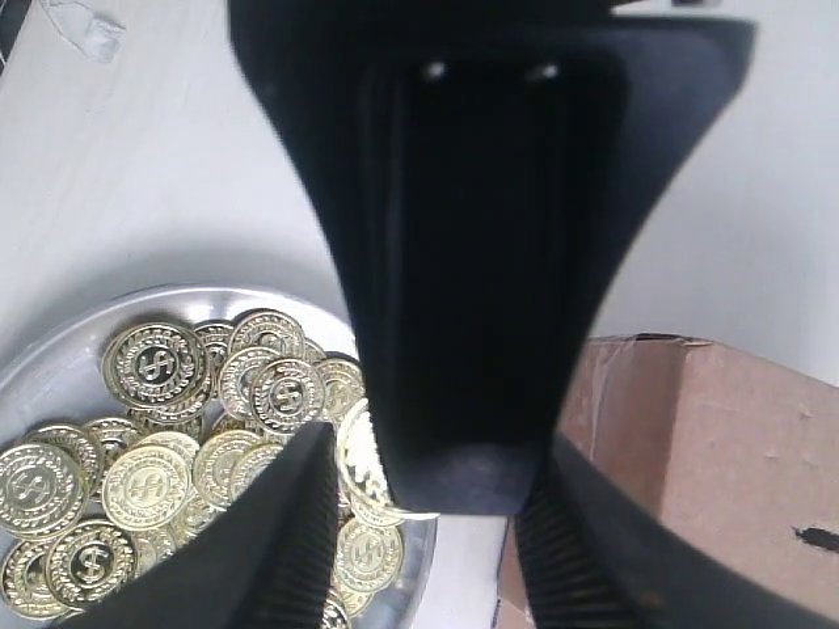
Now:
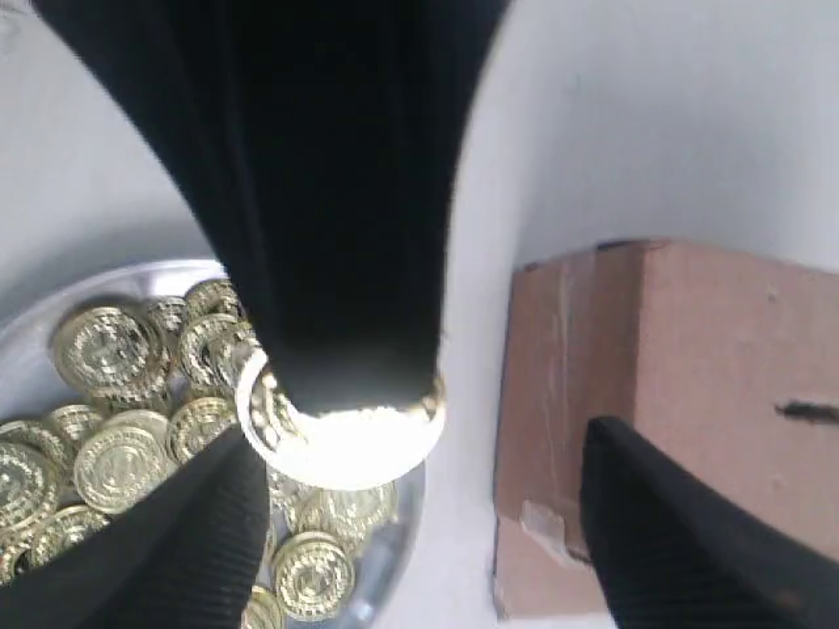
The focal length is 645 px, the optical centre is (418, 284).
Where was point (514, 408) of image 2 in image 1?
hidden
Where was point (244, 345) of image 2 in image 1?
[284, 382]
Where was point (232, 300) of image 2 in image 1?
[282, 334]
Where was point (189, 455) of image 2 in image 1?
[212, 483]
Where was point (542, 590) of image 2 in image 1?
out of view
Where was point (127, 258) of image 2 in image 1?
[188, 282]
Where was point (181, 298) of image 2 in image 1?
[230, 324]
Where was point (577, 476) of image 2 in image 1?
on the gripper
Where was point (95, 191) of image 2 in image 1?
[169, 215]
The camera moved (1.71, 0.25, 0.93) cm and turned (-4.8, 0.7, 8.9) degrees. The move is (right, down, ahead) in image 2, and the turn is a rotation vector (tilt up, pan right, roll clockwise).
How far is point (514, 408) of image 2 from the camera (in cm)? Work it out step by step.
In image 1: hidden, so can't triangulate
Depth by eye ≈ 31.1 cm
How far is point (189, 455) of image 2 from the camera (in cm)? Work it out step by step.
In image 1: (212, 483)
Lens distortion: small
With the camera's turn undone = (212, 483) rotated by (4.8, -0.7, -8.9) degrees = (237, 455)
Parallax in x = 237 - 189 = 48 px
Pixels from centre = 237 - 418 = -181 px
Depth = (focal length · move right - pixels from centre · move ahead) / parallax = (645 · 1.71 - (-181) · 0.93) / 48 = (1102.95 - (-168.33)) / 48 = 1271.28 / 48 = 26.5 cm
